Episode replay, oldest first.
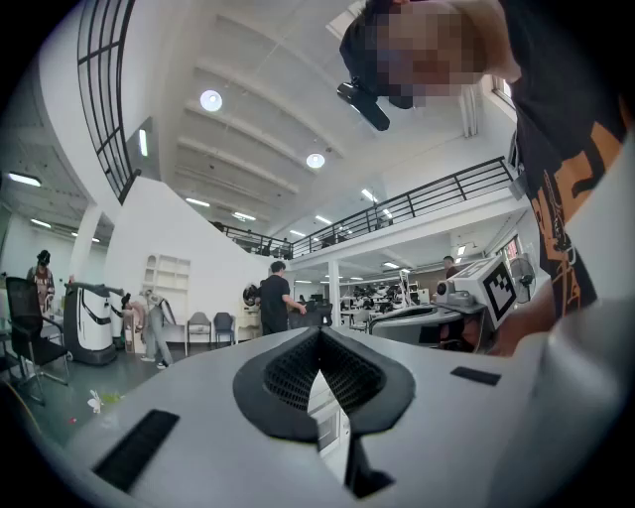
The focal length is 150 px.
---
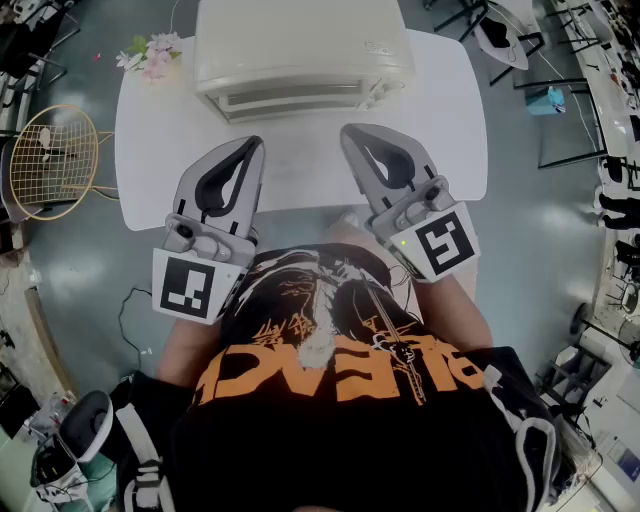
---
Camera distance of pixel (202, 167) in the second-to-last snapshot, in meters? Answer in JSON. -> {"value_m": 4.18}
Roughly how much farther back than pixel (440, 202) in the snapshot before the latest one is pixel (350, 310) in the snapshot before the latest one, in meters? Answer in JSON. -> {"value_m": 1.34}
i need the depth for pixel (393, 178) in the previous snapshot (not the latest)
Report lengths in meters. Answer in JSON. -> {"value_m": 4.14}
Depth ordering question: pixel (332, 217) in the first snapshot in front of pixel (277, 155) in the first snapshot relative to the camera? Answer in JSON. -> {"value": false}
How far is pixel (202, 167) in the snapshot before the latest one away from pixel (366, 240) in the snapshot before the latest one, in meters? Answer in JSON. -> {"value_m": 6.12}
